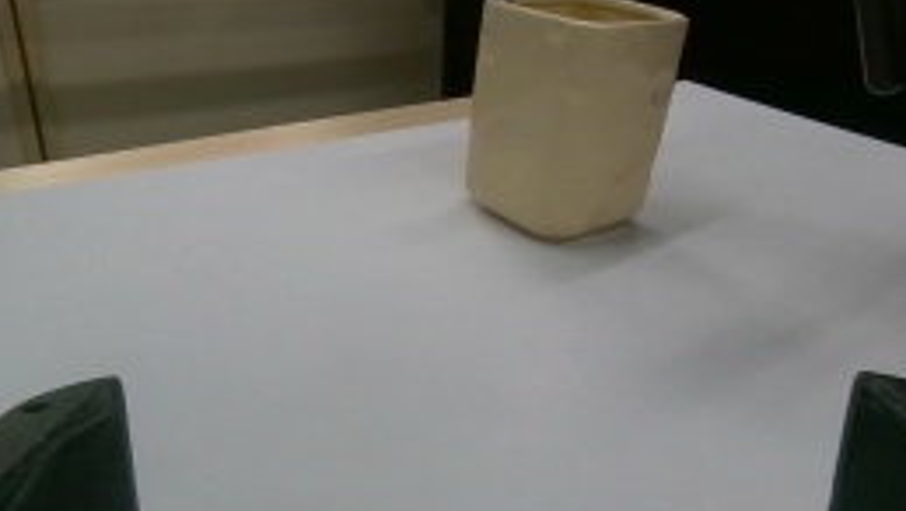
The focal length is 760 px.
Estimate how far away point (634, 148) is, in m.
0.38
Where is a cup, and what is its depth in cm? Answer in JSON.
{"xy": [578, 50], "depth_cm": 34.0}
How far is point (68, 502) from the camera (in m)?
0.07
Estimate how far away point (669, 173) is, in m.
0.50
